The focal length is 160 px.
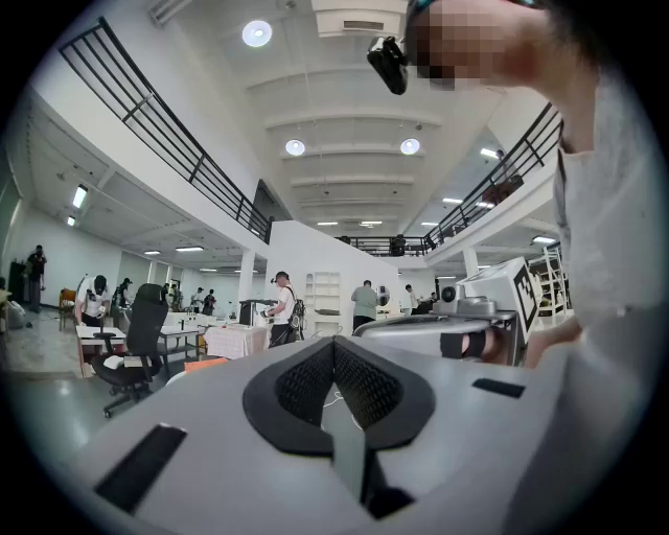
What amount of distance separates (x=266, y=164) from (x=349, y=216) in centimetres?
503.1

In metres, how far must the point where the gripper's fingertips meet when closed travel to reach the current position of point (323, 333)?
3.890

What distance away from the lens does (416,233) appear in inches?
343.38

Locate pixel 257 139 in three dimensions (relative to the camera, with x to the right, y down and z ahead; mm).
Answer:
(-2105, -3512, 3506)

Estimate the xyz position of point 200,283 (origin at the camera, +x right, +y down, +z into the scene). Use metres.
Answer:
(-5.736, 0.857, 5.640)

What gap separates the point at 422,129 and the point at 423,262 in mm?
4633

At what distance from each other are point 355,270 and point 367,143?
162.91 inches

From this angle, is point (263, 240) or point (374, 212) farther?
point (374, 212)

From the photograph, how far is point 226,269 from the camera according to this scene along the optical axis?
5.704m

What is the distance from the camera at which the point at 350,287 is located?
4.064 metres

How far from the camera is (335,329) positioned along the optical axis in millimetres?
3634

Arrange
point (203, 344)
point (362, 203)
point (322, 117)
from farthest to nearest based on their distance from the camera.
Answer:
point (362, 203)
point (322, 117)
point (203, 344)

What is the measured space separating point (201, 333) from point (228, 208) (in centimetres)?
279.0

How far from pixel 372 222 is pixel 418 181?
3.274 metres

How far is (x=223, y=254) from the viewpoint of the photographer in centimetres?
441.1

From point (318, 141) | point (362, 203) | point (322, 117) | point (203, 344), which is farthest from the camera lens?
point (362, 203)

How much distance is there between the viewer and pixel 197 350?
6.443ft

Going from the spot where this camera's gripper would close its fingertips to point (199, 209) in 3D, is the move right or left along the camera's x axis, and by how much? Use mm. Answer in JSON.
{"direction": "left", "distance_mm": 2211}

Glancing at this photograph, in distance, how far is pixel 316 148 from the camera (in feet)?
14.904

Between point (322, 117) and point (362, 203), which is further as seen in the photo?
point (362, 203)

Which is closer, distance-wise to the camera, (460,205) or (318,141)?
(460,205)

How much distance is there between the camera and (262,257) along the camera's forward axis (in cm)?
429.8

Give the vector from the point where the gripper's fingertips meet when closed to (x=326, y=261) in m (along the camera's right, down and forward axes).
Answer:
(-0.171, -0.116, 4.189)

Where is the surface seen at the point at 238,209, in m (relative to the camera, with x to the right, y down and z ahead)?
(-2.231, -1.302, 3.330)

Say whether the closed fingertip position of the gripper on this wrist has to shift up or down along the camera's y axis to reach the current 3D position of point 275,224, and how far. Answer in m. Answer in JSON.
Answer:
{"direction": "up", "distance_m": 1.334}

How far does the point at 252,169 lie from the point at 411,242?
6.335 metres

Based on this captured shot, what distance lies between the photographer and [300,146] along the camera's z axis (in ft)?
11.298
